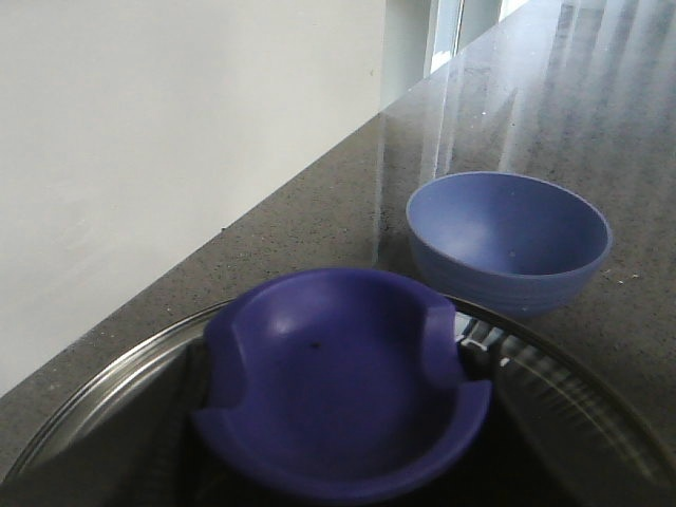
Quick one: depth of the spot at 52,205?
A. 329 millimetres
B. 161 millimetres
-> A. 329 millimetres
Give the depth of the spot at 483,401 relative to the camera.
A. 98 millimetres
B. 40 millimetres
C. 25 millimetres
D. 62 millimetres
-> A. 98 millimetres
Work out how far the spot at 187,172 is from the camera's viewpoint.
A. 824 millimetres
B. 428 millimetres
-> B. 428 millimetres
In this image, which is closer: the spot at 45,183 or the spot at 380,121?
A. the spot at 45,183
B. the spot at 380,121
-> A. the spot at 45,183
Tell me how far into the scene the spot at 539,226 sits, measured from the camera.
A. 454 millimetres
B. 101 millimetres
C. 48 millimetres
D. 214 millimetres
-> A. 454 millimetres
